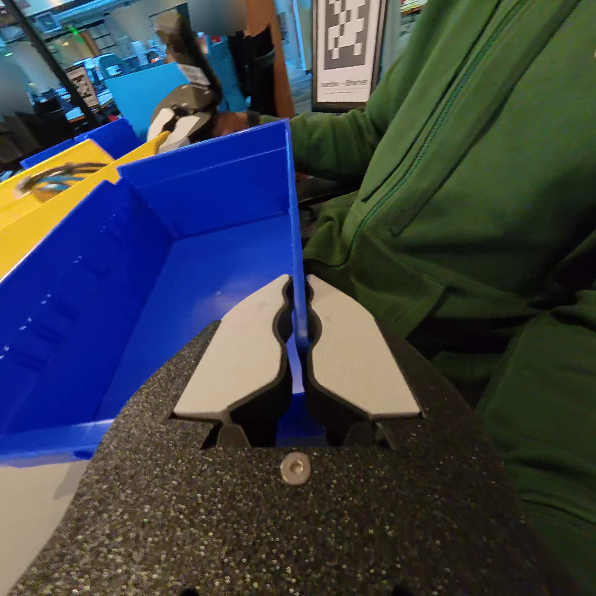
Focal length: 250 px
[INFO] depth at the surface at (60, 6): 4.050 m
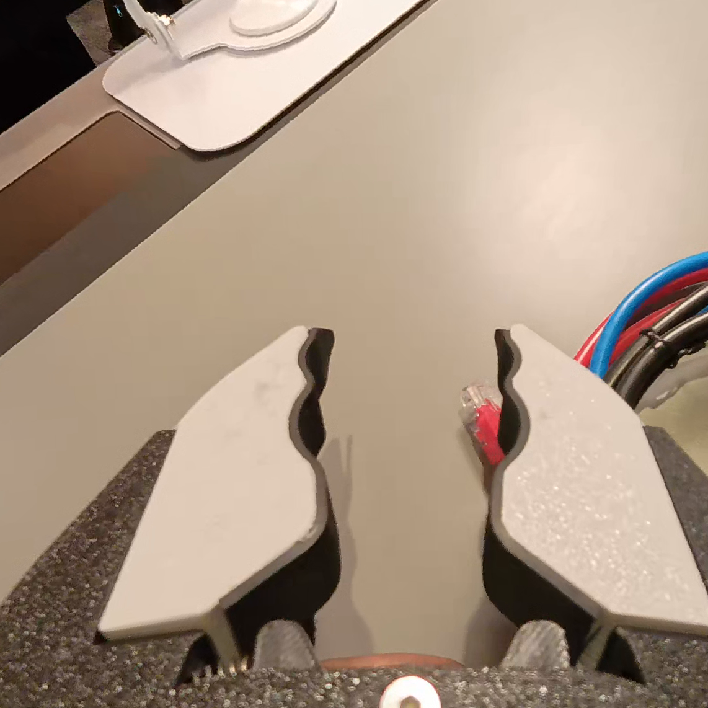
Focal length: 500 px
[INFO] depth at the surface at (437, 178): 0.238 m
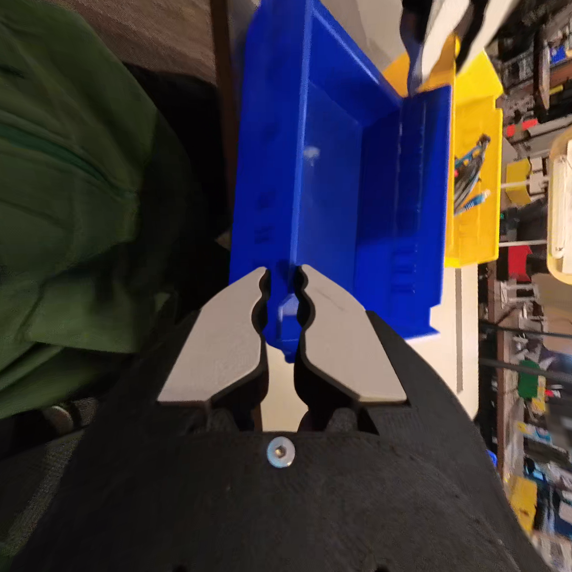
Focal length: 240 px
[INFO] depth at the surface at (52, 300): 0.184 m
